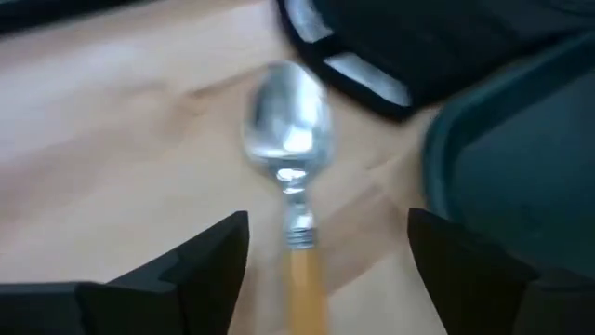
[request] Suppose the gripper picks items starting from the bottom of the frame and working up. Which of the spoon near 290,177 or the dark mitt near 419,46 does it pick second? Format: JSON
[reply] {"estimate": "the dark mitt"}
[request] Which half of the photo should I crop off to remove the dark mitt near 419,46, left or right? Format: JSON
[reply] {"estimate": "right"}
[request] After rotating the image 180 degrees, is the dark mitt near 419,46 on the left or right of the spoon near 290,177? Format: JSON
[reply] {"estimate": "left"}
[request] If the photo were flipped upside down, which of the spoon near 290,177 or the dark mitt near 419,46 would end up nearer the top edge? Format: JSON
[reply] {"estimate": "the spoon"}
